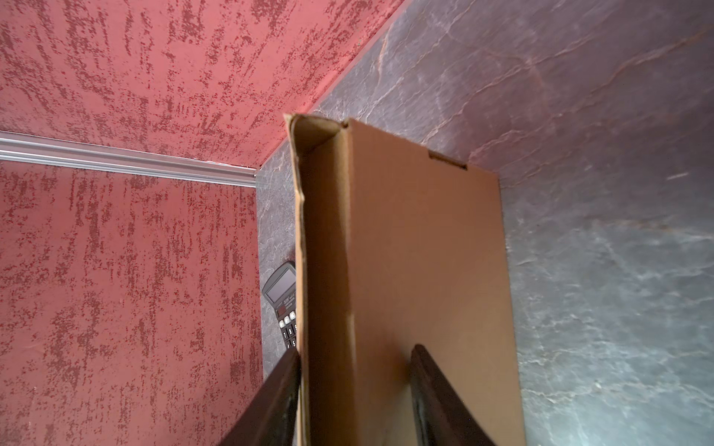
How far is it, along the gripper's heading, from the fingertips to the black calculator at (283,301)? Tell me briefly.
Answer: I'd say 22.9 cm.
How far forward until the jaws are level with the paper box at (405,251)? Tell me briefly.
Answer: 2.1 cm from the fingertips.
To get my fingers lined up with the black calculator at (283,301), which way and how far do I move sideways? Tell me briefly.
Answer: Around 10.2 cm left.
Find how much the paper box at (405,251) is above or below the end effector axis, per the wrist camera. Tell me briefly.
Answer: About 3.2 cm up.
